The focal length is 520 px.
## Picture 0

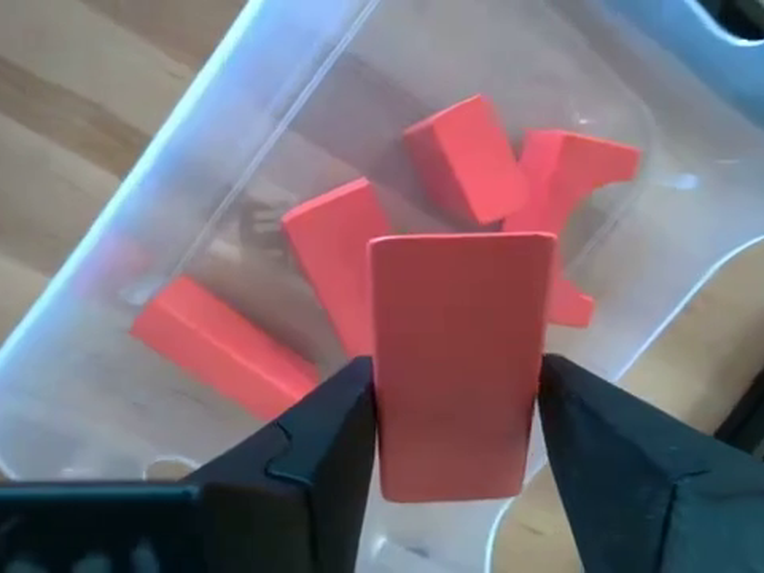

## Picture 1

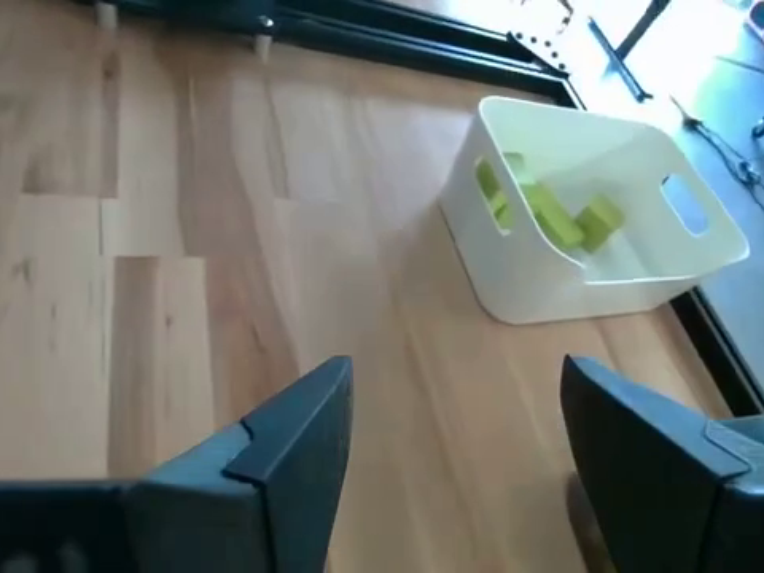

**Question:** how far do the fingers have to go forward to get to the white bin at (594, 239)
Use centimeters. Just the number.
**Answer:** 31.2

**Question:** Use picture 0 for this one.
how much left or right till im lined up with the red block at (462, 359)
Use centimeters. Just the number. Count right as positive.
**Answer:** -0.2

